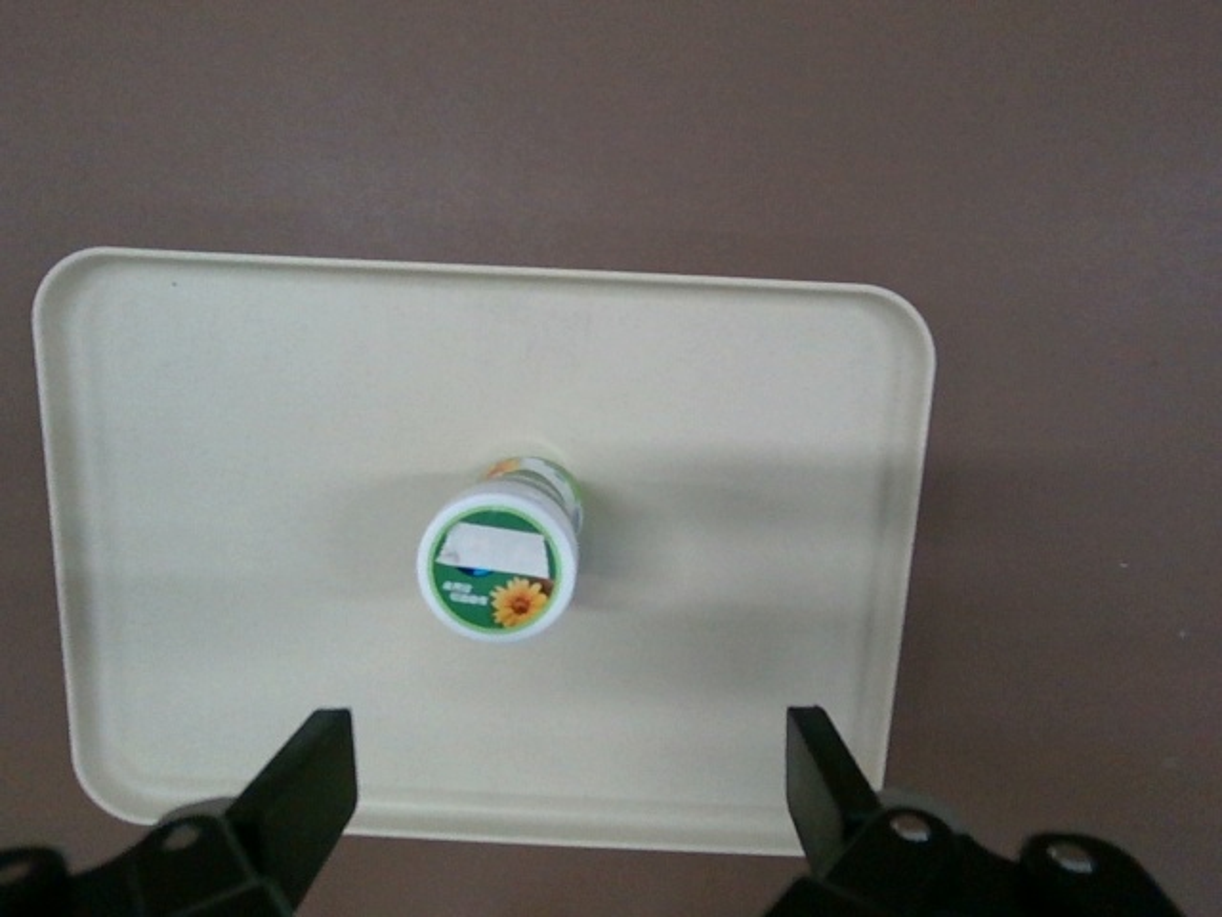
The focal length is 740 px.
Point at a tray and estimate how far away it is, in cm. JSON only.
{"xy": [264, 421], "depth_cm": 32.6}
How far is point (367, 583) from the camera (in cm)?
33.9
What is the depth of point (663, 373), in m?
0.323
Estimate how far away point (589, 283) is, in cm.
31.6
